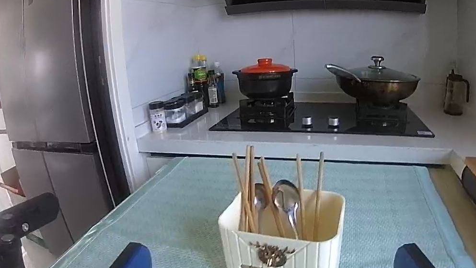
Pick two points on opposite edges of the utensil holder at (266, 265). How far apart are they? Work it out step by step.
Real size: about 15.5 cm
Opposite edges: (221, 242), (340, 250)
Size in the image = sqrt((340 - 221)^2 + (250 - 242)^2) = 119 px
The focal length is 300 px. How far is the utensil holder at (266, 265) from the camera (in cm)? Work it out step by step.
Distance from the camera = focal length * real size / size in the image = 300 * 15.5 / 119 = 39.1 cm
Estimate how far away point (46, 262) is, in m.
1.391
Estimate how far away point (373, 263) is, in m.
0.452
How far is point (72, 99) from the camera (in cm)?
90.7
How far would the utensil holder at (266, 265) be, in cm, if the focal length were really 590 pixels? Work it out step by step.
Distance from the camera = focal length * real size / size in the image = 590 * 15.5 / 119 = 76.8 cm
